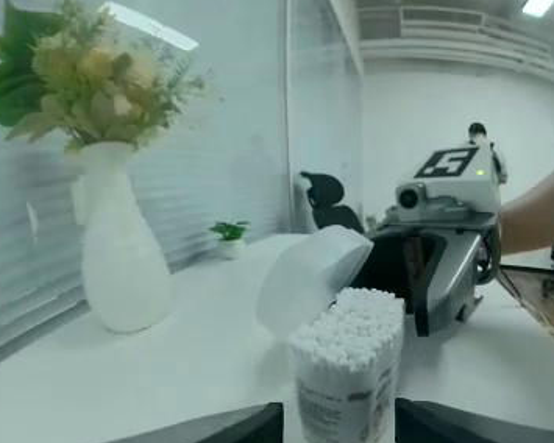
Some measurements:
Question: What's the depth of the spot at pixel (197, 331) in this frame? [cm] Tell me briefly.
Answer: Looks like 23.3 cm.

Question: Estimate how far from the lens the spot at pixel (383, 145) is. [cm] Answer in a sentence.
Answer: Its depth is about 280.3 cm.

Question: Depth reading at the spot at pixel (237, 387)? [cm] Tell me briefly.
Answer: Approximately 14.5 cm.

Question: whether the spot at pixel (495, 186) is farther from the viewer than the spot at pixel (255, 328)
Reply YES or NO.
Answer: NO

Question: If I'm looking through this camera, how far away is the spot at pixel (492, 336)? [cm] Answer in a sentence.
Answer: It's 15.1 cm away.

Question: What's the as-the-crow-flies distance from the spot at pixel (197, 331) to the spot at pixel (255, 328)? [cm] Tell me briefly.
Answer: About 6.3 cm, straight-line.

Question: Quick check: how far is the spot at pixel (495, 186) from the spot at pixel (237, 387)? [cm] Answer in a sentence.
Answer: It's about 26.1 cm.

